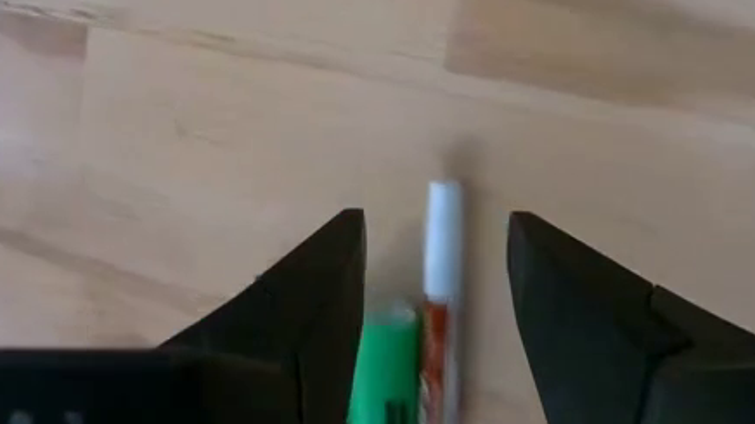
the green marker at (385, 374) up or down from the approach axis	down
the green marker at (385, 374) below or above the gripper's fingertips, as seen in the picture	below
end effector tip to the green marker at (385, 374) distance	0.06 metres
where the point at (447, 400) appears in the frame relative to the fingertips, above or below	below
